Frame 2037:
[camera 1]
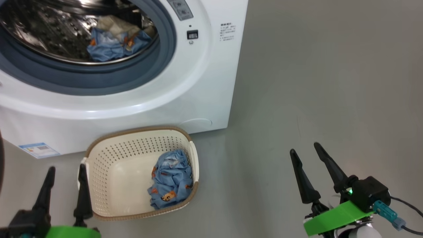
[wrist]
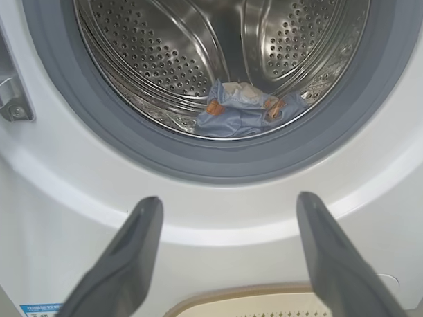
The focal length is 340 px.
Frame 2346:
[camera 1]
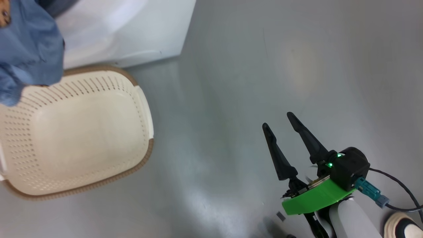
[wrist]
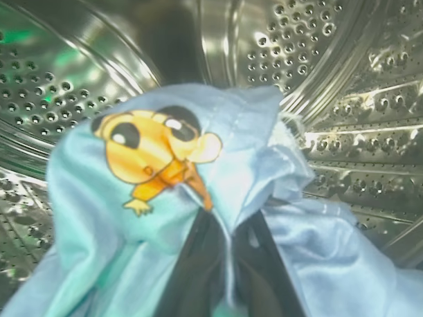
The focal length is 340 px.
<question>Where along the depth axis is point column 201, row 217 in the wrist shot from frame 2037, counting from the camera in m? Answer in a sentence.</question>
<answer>The depth is 0.407 m.</answer>
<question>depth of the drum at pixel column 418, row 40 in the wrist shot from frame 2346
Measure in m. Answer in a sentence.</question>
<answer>It's about 0.294 m away.</answer>
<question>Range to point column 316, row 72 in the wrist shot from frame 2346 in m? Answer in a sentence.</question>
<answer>The camera is 0.385 m from point column 316, row 72 in the wrist shot from frame 2346.</answer>
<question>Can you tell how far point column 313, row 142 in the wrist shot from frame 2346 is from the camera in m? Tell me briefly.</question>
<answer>Somewhere near 0.390 m.</answer>
